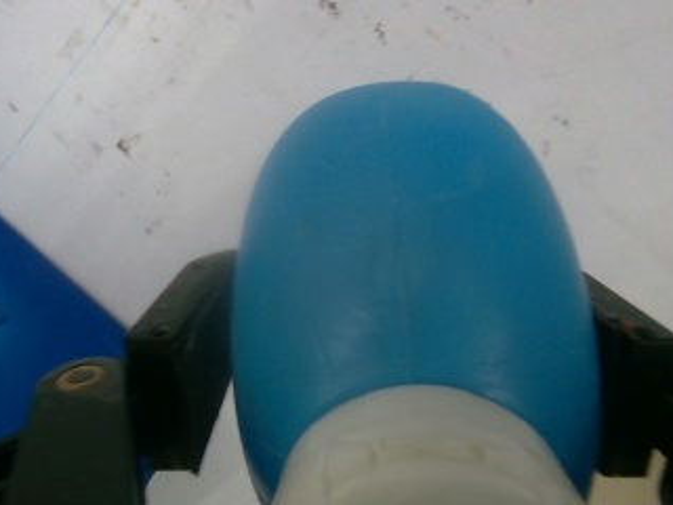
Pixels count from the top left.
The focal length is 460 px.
What distance separates point (650,402) from the camera? -> 0.079 m
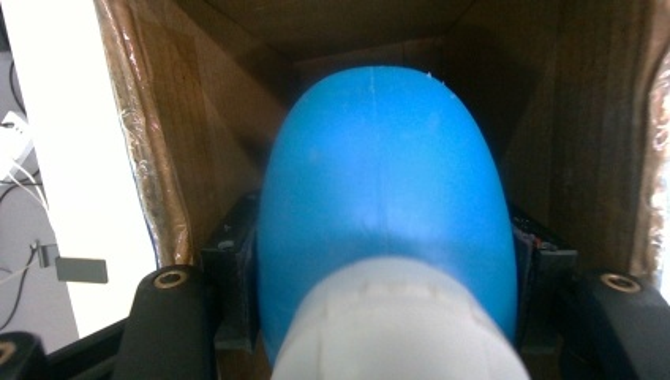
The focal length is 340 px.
What distance separates point (599,300) from the camera? -> 0.060 m
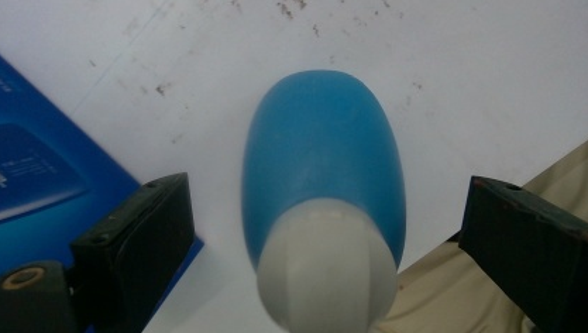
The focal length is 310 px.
What distance separates point (182,302) from the camera? -> 0.293 m
